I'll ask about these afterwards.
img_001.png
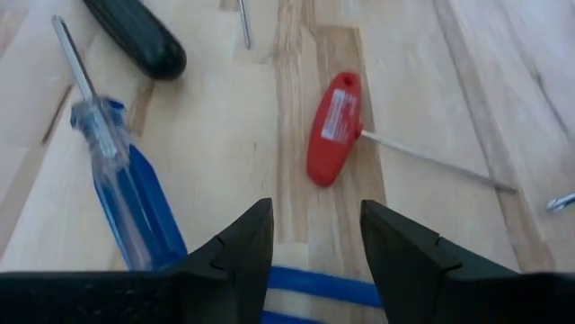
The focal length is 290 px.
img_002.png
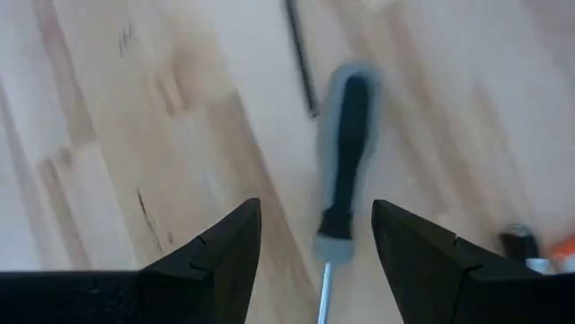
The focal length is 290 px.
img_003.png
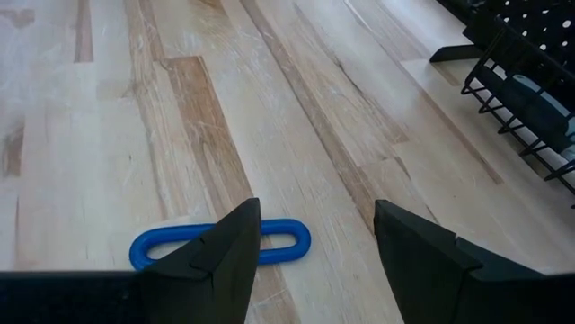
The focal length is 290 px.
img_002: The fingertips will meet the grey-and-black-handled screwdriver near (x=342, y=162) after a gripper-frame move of 14 millimeters right, 5 millimeters up and 40 millimeters forward.
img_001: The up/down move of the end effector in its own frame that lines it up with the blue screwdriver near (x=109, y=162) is 11 millimeters up.
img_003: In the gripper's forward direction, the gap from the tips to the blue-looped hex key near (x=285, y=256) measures 47 millimeters.
